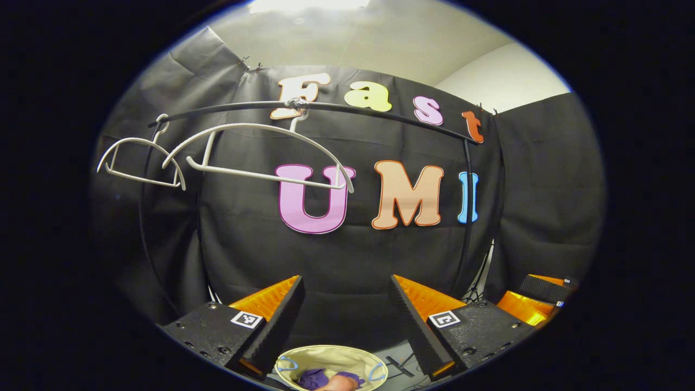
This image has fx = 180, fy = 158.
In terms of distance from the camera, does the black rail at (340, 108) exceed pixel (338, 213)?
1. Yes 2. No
2
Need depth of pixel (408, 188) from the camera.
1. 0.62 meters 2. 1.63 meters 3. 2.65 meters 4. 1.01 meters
1
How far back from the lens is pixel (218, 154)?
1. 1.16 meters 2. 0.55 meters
2
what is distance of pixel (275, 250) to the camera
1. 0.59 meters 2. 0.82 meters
1
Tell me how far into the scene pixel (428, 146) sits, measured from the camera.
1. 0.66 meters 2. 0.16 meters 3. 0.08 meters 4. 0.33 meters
1
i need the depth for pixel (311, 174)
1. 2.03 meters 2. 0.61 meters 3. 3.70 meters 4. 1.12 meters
2
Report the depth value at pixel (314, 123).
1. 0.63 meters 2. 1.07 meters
1
